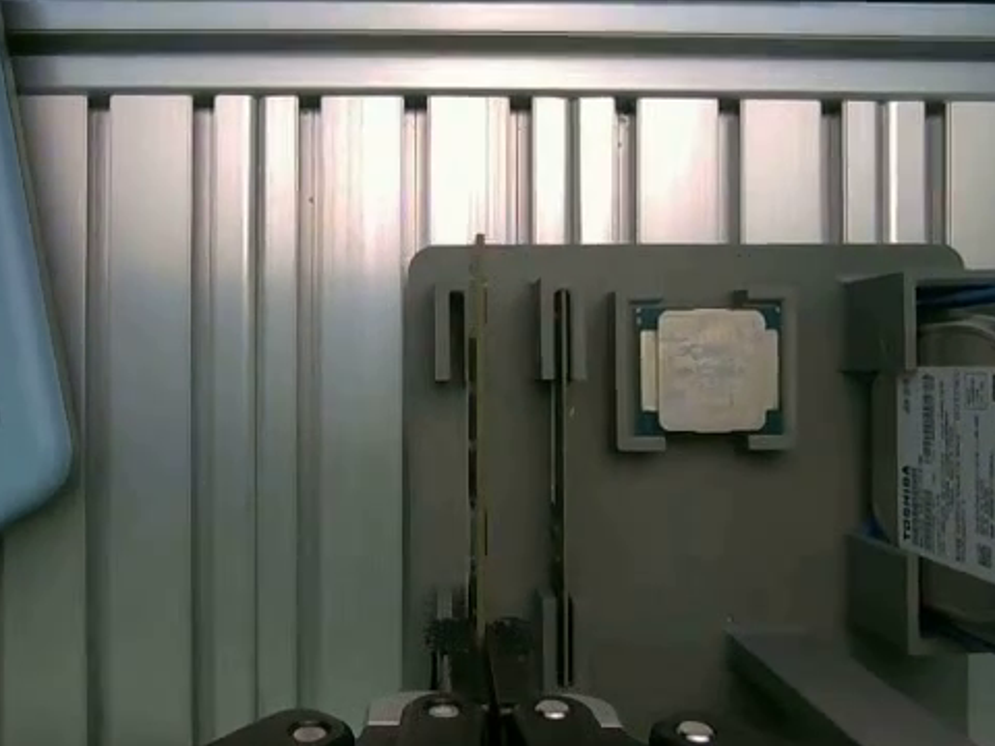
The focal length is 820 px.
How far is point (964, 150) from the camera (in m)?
0.31
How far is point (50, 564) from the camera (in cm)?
30.3
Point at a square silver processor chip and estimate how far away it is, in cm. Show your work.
Position in the image: (718, 355)
Opposite edges: (643, 370), (778, 370)
Span in the image = 778 - 643 = 135 px
Actual span ≈ 4.8 cm
Depth = focal length * actual span / span in the image = 820 * 4.8 / 135 = 29.2 cm
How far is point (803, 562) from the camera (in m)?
0.30
